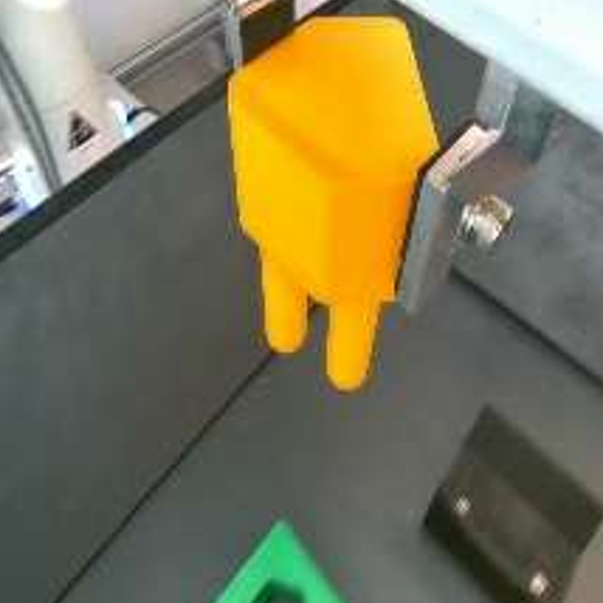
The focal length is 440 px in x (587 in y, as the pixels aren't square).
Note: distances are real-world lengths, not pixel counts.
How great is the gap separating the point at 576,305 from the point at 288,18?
0.463m

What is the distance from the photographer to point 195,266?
1.509ft

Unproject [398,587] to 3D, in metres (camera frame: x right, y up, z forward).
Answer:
(0.087, -0.192, 0.395)

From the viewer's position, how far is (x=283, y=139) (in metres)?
0.127

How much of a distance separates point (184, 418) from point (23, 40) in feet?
1.111

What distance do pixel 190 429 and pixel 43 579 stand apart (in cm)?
15.5

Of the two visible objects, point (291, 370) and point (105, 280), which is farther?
point (291, 370)

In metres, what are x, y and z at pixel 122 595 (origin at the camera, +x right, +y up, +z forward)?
(-0.161, -0.199, 0.400)

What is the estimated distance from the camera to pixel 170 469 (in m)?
0.452

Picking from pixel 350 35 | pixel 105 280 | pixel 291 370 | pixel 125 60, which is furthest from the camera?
pixel 125 60

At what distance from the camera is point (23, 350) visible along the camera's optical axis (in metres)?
0.378

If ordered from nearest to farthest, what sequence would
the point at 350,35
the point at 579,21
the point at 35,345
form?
the point at 579,21 < the point at 350,35 < the point at 35,345

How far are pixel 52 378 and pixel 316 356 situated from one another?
0.267 m

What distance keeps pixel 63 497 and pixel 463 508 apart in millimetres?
365

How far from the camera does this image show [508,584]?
13.91 inches

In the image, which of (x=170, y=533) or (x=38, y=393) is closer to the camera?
(x=38, y=393)

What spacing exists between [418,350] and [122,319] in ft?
1.049

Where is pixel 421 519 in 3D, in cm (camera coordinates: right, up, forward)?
(11.5, -15.7, 42.2)

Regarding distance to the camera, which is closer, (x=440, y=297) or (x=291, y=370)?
(x=291, y=370)

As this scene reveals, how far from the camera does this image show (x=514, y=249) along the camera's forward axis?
0.518 metres

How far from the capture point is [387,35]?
0.509 feet

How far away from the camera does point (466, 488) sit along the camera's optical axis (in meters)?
0.426

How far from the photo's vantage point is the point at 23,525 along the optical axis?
0.380 meters
